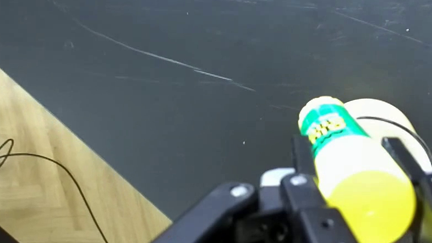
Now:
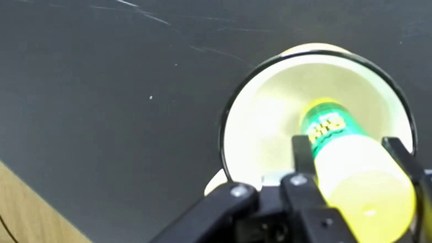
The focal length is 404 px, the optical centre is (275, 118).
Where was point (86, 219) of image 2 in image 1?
hidden
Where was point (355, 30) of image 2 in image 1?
[392, 87]
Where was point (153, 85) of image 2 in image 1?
[245, 134]
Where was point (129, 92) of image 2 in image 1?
[228, 140]
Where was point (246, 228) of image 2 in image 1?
on the gripper
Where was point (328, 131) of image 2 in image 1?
moved
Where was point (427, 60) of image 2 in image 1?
out of view
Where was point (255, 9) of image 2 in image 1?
[316, 76]
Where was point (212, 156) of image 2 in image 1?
hidden
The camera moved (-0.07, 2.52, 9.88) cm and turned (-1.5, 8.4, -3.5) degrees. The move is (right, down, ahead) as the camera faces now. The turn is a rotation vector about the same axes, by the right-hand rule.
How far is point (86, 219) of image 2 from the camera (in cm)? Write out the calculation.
Same point in image 1: hidden, so can't triangulate
Estimated depth ~ 32.3 cm
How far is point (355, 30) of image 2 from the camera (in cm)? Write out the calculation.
Same point in image 1: (392, 87)
Lens distortion: small
Without the rotation = (392, 87) rotated by (1.5, -8.4, 3.5) degrees = (332, 83)
Parallax in y = 83 - 30 = 53 px
Pixels from centre = 83 - 118 = -35 px
Depth = (focal length * move down - pixels from centre * move ahead) / parallax = (404 * 2.52 - (-35) * 9.88) / 53 = (1018.08 - (-345.8)) / 53 = 1363.88 / 53 = 25.7 cm
